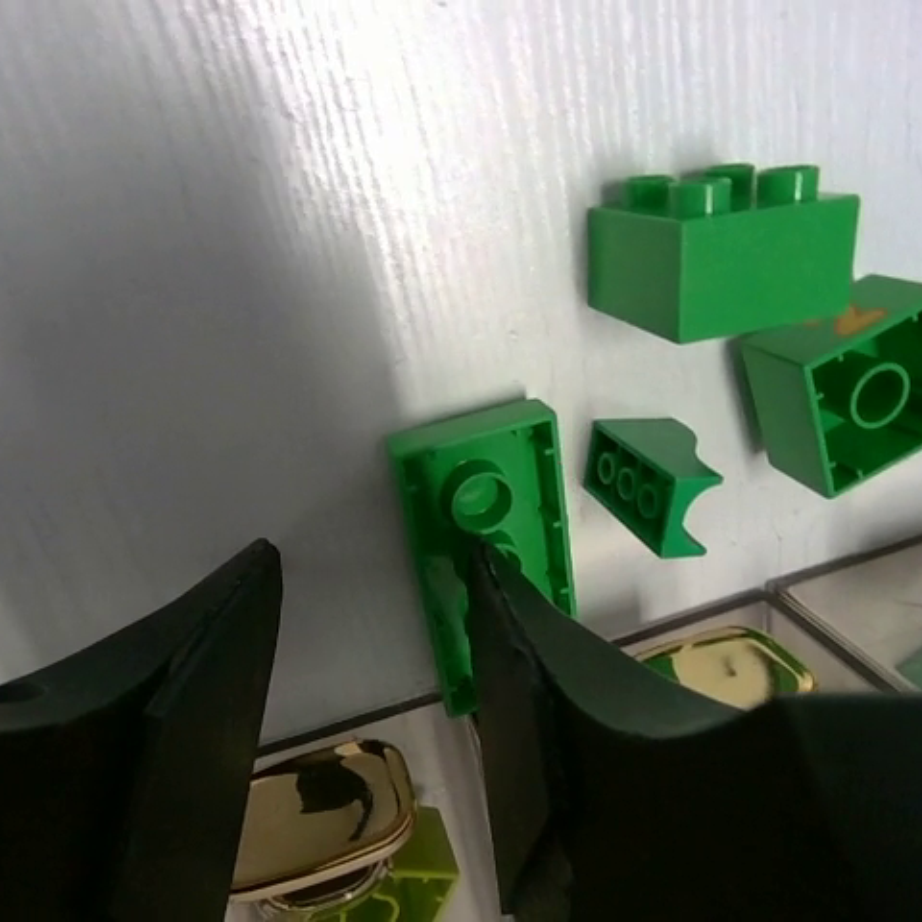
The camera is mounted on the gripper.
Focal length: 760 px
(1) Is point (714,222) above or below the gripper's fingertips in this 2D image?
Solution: Point (714,222) appears above the gripper's fingertips in the 2D image.
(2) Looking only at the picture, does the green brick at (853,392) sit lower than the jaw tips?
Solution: No.
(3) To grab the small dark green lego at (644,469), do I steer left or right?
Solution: Easy: right.
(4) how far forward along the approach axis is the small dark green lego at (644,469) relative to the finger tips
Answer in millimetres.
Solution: The small dark green lego at (644,469): 8 mm.
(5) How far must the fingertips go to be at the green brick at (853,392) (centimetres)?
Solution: Approximately 9.7 cm.
